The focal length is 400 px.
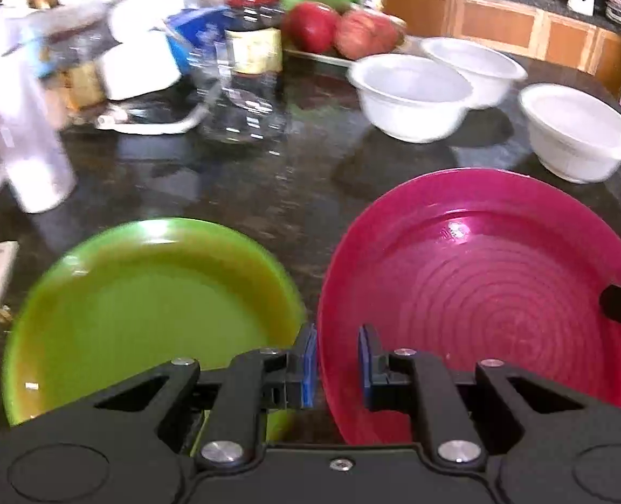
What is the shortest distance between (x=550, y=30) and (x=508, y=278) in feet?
8.672

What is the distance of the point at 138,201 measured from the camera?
0.326 m

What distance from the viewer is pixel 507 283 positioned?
18.4 centimetres

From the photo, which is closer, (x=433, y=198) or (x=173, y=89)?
(x=433, y=198)

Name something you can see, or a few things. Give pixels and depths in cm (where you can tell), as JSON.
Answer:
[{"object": "white tumbler", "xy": [29, 142], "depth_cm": 28.0}, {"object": "green plate", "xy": [150, 314], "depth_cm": 23.8}, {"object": "clear glass pitcher", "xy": [236, 104]}, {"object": "granite counter", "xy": [258, 180], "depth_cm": 33.9}, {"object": "dark jar", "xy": [253, 29], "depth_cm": 37.5}, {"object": "magenta ridged plate", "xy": [490, 298], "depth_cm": 18.2}]

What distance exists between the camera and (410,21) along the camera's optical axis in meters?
2.163

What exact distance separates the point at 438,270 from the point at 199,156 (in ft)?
0.866

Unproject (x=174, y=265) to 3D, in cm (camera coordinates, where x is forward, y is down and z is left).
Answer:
(25.9, 0.9, 9.1)

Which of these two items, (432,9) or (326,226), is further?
(432,9)

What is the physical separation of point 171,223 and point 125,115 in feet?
0.655

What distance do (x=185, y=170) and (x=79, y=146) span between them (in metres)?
0.166

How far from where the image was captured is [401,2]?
6.834ft

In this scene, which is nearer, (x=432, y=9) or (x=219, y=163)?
(x=219, y=163)

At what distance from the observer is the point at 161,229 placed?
262mm

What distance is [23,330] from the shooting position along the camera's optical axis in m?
0.206

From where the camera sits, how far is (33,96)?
0.880 ft

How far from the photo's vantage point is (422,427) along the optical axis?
0.068 meters

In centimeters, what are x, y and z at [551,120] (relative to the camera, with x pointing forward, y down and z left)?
(35.3, -13.9, -25.2)
